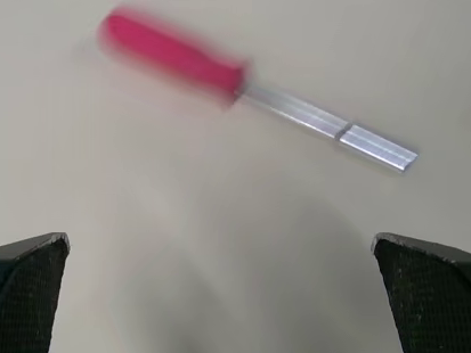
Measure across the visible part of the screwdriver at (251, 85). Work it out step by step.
Actual span ~ 16.8 cm
Endpoints: (105, 19), (414, 159)
Apparent span = sqrt((414 - 105)**2 + (159 - 19)**2) = 339 px
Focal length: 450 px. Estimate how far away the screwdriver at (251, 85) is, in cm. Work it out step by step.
Distance from the camera = focal length * actual span / apparent span = 450 * 16.8 / 339 = 22.3 cm
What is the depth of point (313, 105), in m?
0.22
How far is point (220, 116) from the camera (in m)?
0.22
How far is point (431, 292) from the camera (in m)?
0.08
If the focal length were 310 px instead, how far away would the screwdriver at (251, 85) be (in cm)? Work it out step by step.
Distance from the camera = focal length * actual span / apparent span = 310 * 16.8 / 339 = 15.4 cm
